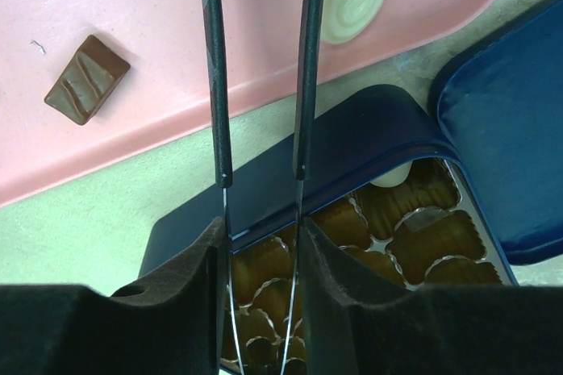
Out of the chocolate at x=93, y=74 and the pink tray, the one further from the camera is the pink tray.
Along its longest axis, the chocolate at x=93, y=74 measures 3.5 cm.
